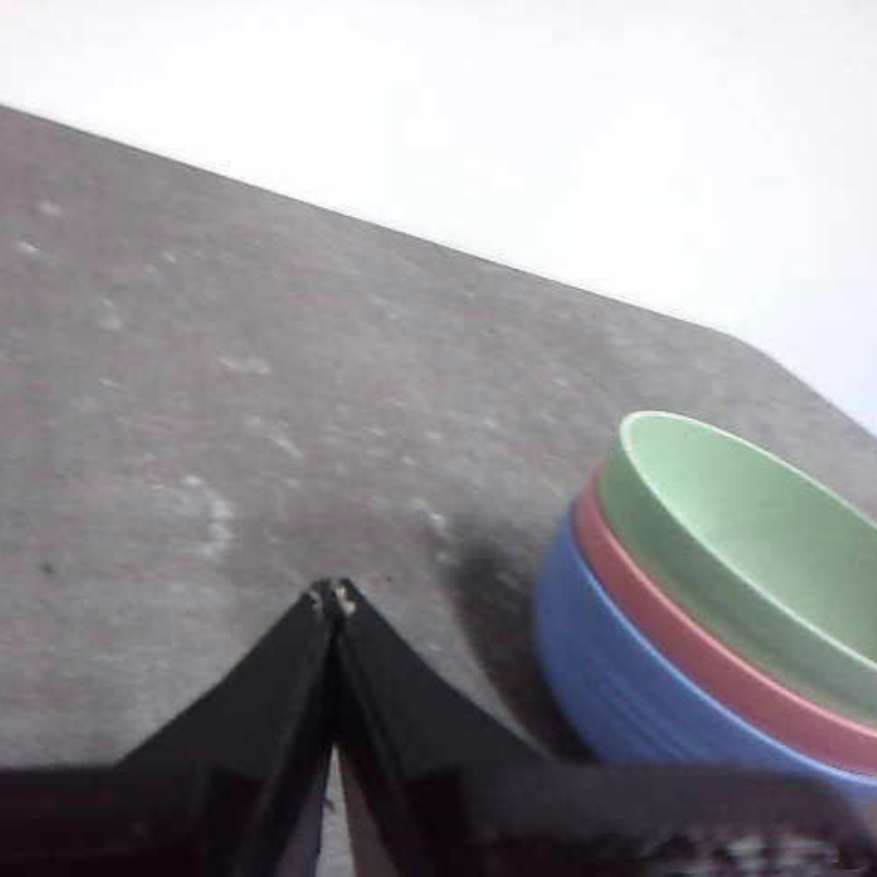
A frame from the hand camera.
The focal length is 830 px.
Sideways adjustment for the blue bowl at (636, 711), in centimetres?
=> 9.9 centimetres right
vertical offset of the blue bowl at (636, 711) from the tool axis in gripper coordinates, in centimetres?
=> 10.6 centimetres down
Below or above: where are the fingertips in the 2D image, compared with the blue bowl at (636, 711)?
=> above
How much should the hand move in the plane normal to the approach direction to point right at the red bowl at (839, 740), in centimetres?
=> 15.0 centimetres right, 9.8 centimetres down
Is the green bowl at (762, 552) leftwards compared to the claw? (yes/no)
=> no
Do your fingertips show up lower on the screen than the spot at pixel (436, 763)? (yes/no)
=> no
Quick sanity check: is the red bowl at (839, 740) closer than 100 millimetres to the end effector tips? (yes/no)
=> no
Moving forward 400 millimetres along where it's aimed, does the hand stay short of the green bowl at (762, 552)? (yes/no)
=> no
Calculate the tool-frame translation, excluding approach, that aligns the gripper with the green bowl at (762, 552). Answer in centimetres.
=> 19.0 centimetres right, 10.4 centimetres down
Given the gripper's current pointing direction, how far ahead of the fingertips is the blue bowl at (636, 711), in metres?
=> 0.108 metres
